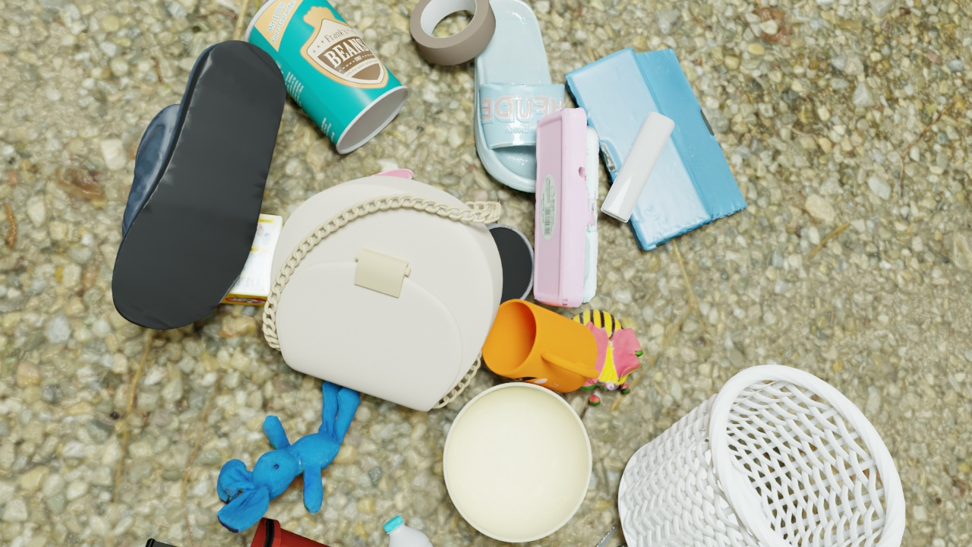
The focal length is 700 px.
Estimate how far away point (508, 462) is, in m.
0.672
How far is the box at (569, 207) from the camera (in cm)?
74.2
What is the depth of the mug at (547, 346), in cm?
70.5
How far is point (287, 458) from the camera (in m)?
0.633
